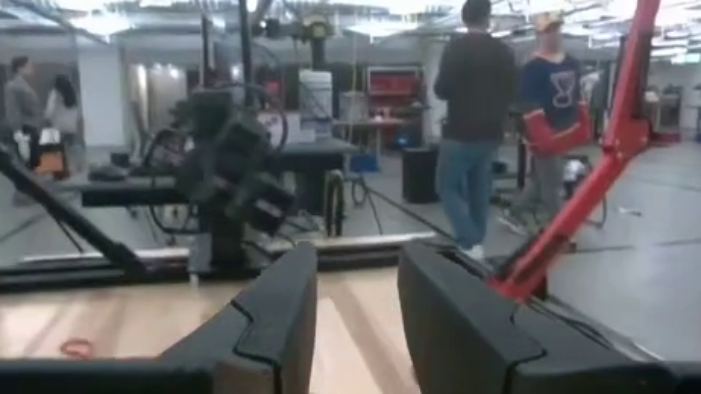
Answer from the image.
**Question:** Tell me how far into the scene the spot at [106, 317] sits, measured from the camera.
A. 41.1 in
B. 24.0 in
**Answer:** B

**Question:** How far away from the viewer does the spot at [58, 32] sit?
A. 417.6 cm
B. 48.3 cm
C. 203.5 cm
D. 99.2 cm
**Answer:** A

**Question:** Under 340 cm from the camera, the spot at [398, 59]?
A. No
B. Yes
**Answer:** A

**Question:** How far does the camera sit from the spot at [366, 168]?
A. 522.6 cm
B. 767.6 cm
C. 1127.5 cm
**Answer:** A

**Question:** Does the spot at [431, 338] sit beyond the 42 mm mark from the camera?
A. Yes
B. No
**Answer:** A

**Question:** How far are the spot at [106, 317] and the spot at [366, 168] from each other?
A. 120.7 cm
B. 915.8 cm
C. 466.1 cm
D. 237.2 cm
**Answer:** C

